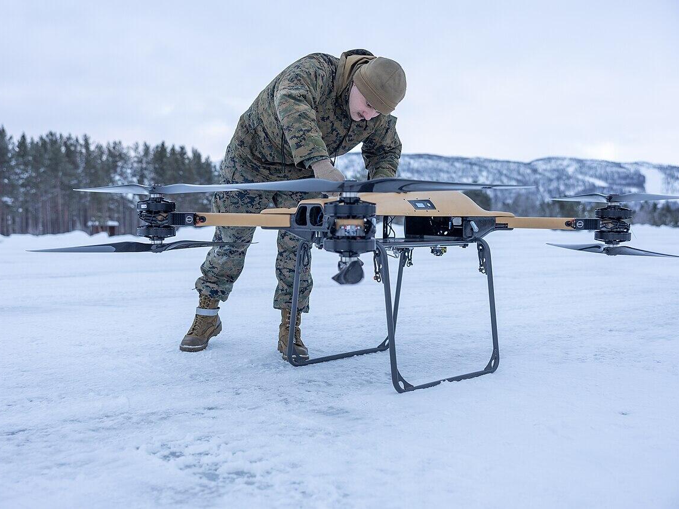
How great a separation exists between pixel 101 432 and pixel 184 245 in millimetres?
1019

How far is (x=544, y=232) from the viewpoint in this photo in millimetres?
23960

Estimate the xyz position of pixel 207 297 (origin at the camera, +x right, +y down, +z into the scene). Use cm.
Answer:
(-83, 27, 309)

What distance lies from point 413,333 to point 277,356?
1.09 m

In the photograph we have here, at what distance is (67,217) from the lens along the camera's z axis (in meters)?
49.5

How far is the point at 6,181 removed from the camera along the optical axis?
150 ft

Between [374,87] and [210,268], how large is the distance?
4.89 feet

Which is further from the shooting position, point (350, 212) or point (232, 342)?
point (232, 342)

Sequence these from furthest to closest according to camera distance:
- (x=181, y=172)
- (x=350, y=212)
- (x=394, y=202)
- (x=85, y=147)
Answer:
(x=85, y=147)
(x=181, y=172)
(x=394, y=202)
(x=350, y=212)

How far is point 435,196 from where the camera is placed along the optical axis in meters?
2.50

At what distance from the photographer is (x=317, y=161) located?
7.20ft

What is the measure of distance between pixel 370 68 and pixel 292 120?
19.3 inches

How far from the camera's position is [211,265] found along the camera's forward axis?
3.07m

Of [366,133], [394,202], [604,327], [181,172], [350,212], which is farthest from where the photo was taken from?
[181,172]

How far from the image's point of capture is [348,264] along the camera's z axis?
1.94 metres

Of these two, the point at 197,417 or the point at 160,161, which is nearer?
the point at 197,417

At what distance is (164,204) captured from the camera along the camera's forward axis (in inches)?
89.9

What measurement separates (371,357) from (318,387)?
2.07ft

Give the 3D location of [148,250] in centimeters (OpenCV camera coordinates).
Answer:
(-88, -2, 224)

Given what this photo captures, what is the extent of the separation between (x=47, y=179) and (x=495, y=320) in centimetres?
5384

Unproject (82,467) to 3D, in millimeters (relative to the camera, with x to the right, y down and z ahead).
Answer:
(-784, 650, 1482)

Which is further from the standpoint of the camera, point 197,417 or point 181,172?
point 181,172

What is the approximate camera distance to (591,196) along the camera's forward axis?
9.45 ft
